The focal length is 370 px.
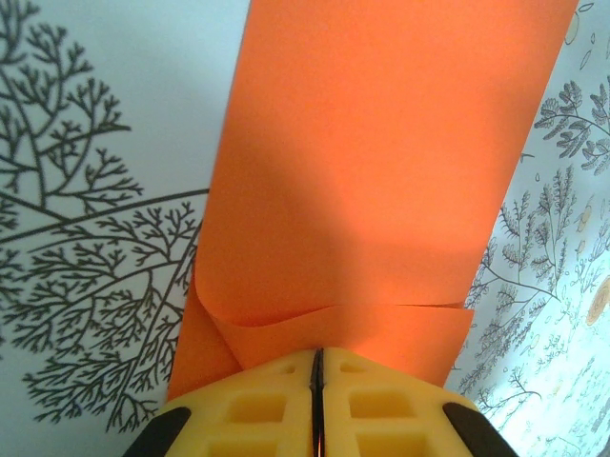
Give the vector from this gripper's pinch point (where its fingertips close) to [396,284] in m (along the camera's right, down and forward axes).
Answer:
(0.023, -0.019, 0.011)

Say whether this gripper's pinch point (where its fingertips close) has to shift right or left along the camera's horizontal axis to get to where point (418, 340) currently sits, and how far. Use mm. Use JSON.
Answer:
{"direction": "right", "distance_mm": 34}

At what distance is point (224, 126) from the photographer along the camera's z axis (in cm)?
6.2

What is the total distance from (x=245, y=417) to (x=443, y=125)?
0.083m

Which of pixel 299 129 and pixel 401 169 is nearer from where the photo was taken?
pixel 299 129

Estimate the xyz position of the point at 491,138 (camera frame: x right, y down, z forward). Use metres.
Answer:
(0.055, -0.027, 0.111)

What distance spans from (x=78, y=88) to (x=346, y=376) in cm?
6.6

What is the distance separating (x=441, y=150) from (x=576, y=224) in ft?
0.399

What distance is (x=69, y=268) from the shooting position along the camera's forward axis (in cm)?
5.4

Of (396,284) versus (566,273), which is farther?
(566,273)

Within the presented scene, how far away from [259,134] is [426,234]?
61 mm

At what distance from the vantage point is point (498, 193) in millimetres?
123

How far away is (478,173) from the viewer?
0.113 m

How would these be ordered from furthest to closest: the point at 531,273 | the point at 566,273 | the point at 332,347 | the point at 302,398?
1. the point at 566,273
2. the point at 531,273
3. the point at 332,347
4. the point at 302,398

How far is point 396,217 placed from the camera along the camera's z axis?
9.6 cm

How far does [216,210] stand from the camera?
2.59 inches

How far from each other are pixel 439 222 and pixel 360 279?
0.032 m

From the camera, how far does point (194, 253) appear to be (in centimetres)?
6.6

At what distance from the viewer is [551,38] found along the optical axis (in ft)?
0.372

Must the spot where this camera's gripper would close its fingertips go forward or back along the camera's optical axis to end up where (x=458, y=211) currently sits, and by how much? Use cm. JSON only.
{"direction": "forward", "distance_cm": 1.9}

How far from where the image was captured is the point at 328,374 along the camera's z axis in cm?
7.4

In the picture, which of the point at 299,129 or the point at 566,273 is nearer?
the point at 299,129

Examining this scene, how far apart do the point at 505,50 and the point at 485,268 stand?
72 millimetres

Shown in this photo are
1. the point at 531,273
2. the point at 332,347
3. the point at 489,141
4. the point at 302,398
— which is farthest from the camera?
the point at 531,273

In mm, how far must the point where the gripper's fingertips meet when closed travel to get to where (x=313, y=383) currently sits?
22

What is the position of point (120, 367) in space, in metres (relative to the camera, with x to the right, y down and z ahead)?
(-0.033, 0.024, 0.064)

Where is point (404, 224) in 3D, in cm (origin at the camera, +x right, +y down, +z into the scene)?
(2.6, -0.1, 9.9)
